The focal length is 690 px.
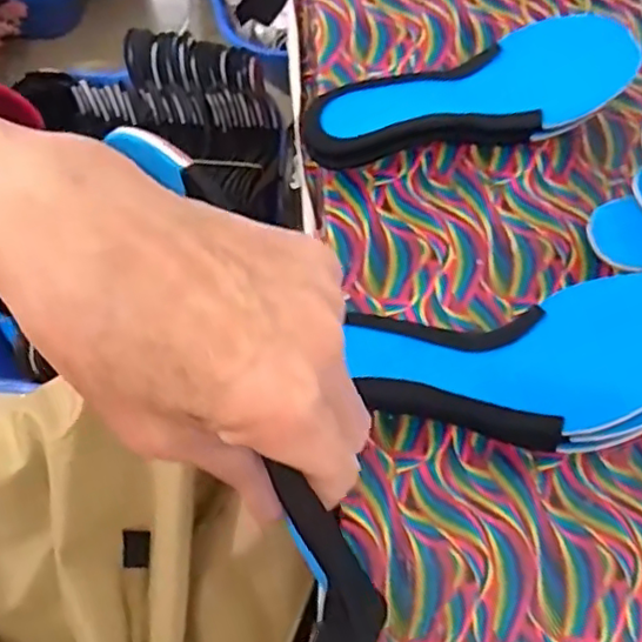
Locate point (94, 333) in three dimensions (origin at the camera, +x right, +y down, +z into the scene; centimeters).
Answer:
(-5.5, 0.3, 16.6)

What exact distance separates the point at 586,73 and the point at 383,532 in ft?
1.092

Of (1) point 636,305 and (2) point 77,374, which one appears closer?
(2) point 77,374

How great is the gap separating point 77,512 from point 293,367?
1.057 feet

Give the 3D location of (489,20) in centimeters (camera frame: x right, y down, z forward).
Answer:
(13.3, -23.7, 56.6)

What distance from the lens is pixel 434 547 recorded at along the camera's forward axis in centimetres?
36.8

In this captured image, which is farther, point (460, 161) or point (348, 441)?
point (460, 161)

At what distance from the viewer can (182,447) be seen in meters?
0.189

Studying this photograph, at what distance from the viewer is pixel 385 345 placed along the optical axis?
374mm

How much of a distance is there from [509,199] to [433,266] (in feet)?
0.251

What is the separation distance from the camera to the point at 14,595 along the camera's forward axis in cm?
42.2

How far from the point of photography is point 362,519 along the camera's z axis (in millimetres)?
375

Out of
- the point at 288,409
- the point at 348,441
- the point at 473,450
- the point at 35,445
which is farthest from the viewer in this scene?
the point at 35,445

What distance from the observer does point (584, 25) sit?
1.617 feet

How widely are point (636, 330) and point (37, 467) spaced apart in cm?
36.8

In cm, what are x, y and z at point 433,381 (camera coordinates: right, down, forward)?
(6.0, 3.3, 37.0)

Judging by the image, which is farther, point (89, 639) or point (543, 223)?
point (543, 223)

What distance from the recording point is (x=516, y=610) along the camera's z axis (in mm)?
357

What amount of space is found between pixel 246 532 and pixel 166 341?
0.288 meters

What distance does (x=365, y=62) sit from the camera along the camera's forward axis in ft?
1.756

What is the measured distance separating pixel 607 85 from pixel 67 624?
493 mm

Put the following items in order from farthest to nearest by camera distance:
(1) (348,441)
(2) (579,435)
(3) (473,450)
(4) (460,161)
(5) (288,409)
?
(4) (460,161) > (3) (473,450) > (2) (579,435) > (1) (348,441) > (5) (288,409)

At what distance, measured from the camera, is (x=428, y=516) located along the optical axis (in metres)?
0.380
